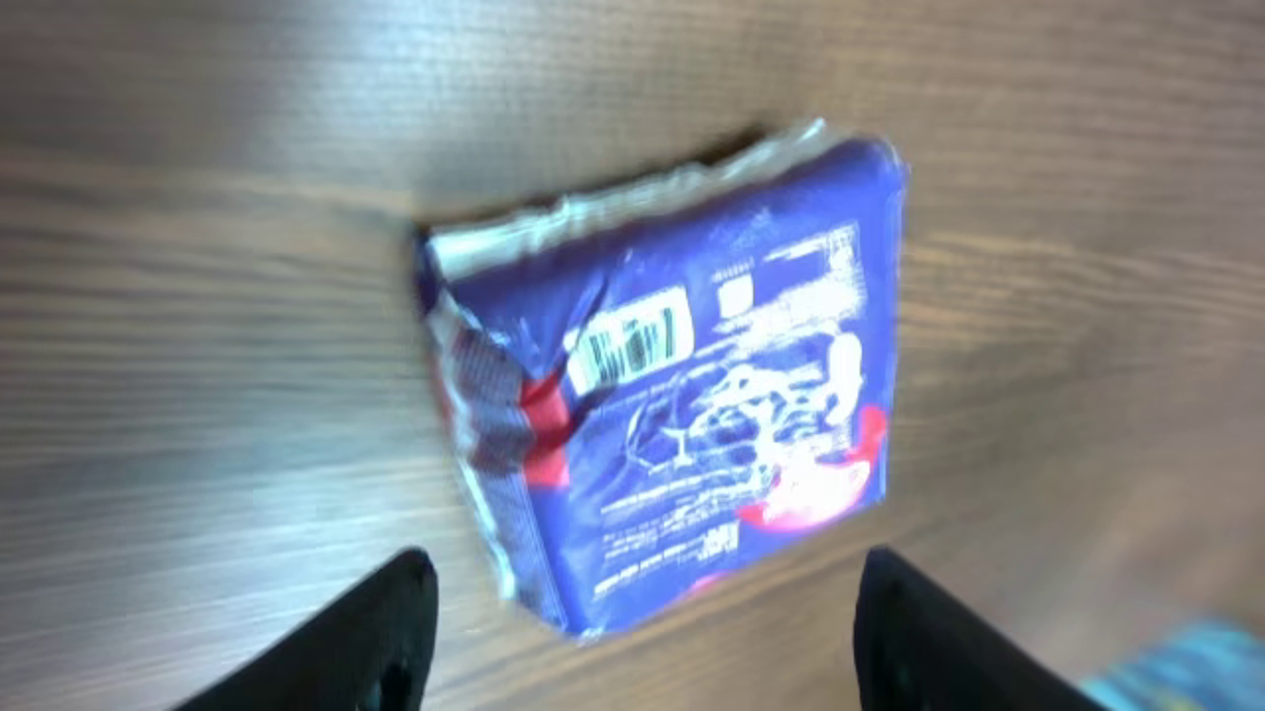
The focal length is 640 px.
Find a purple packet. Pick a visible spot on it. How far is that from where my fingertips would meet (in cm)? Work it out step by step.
Where the fingertips would meet: at (629, 584), depth ≈ 9.5 cm
Purple packet: at (661, 315), depth ≈ 15.0 cm
Forward = object depth - fingertip depth = 15.0 - 9.5 = 5.5 cm
Right of the fingertips ≈ 0.7 cm
Down from the fingertips ≈ -4.4 cm
Straight-line distance = √(forward² + right² + down²) = √(5.5² + 0.7² + (-4.4)²) = 7.1 cm
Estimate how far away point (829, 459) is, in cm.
19.9
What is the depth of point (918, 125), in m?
0.24
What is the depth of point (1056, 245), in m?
0.31
